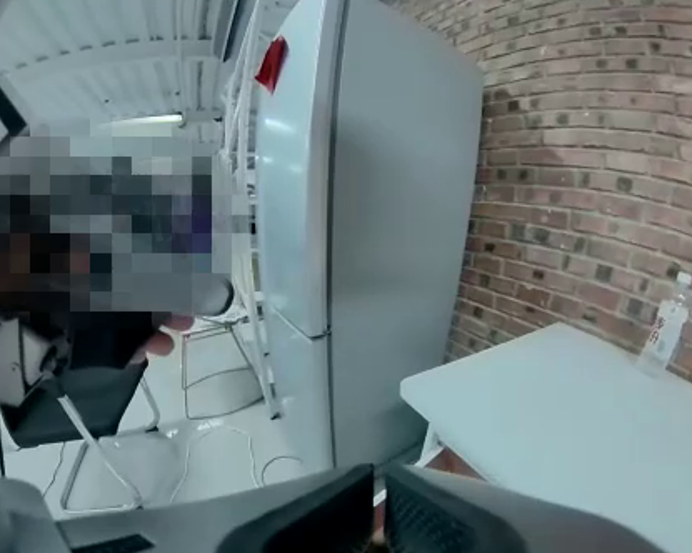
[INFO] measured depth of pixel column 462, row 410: 24.9 cm
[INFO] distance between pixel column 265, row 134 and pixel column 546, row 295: 92.7 cm
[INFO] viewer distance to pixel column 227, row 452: 89.2 cm
